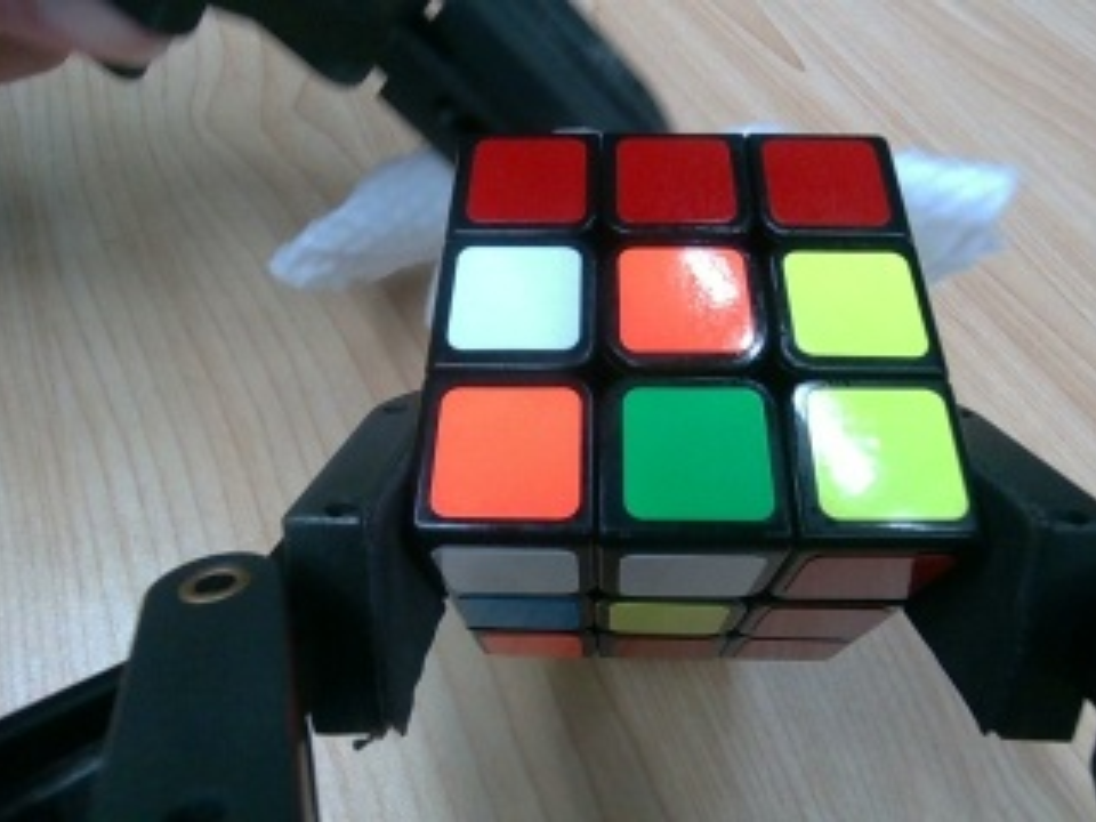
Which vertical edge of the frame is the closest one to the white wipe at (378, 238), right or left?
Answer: Left
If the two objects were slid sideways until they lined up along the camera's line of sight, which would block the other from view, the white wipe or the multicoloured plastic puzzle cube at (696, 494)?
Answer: The multicoloured plastic puzzle cube
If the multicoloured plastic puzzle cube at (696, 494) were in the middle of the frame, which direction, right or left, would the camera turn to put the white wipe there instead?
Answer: Left
